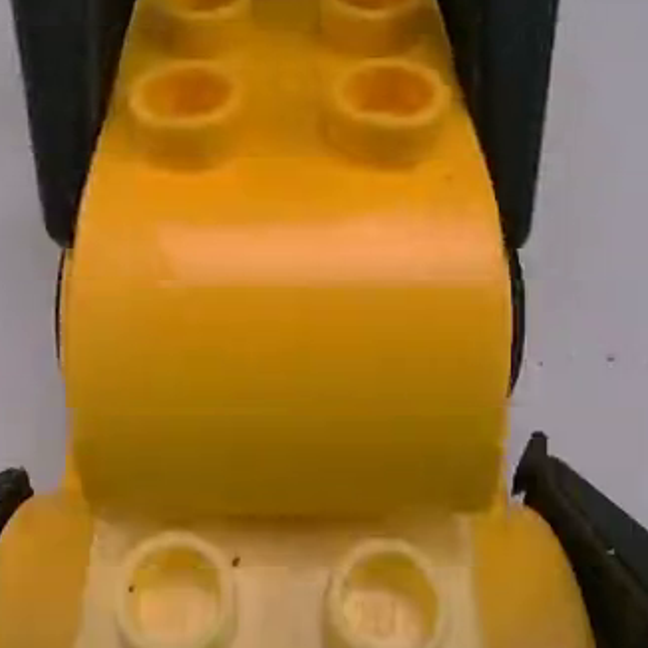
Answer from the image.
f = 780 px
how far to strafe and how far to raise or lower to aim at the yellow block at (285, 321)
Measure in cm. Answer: Right by 0.0 centimetres, up by 3.9 centimetres
